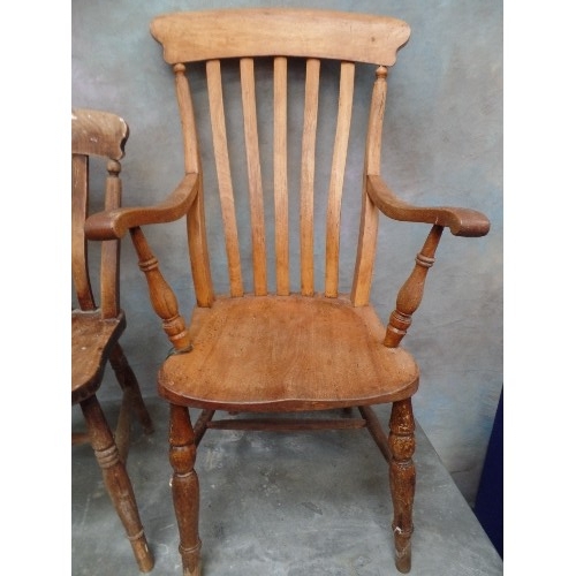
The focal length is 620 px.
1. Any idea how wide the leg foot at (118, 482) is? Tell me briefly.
Around 0.04 m, I'd say.
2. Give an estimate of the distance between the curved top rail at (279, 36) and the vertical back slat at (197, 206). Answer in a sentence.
My estimate is 0.40 m.
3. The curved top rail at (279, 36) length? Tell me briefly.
Roughly 0.54 m.
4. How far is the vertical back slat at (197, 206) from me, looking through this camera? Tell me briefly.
Roughly 1.33 m from the viewpoint.
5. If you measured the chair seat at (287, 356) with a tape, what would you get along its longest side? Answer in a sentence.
My estimate is 0.46 m.
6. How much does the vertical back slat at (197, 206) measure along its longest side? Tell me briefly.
0.53 m end to end.
